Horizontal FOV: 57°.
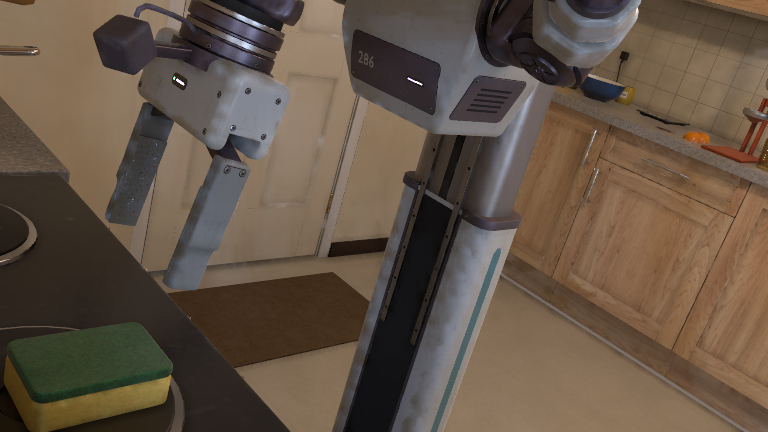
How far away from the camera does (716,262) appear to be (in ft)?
8.610

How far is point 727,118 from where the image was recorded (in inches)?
123.10

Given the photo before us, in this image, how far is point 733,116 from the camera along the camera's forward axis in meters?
3.108

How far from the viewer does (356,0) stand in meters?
1.012

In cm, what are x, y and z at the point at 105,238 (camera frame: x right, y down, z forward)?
(-28.9, 2.3, 73.8)

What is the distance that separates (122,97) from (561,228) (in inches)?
73.53

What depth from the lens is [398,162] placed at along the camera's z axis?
3114 millimetres

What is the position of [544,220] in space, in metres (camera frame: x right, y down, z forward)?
(0.714, 0.020, 3.163)

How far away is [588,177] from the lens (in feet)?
9.801

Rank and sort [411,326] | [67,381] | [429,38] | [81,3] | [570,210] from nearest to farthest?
[67,381] < [429,38] < [411,326] < [81,3] < [570,210]

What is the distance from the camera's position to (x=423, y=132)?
313.5 centimetres

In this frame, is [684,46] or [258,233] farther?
[684,46]

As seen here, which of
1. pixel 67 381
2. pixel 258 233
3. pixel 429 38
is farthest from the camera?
pixel 258 233

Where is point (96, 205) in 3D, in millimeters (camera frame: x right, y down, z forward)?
(-917, -33, 2268)

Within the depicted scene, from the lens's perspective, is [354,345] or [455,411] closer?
[455,411]

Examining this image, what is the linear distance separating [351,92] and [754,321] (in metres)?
1.706

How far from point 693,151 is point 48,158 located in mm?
2340

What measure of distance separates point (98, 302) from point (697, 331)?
8.324 ft

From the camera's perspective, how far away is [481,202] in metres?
1.120

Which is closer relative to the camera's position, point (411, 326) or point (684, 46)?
point (411, 326)

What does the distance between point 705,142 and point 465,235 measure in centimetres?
203.2

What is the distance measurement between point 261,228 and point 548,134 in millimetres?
1316

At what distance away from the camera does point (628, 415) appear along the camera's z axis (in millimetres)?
2523
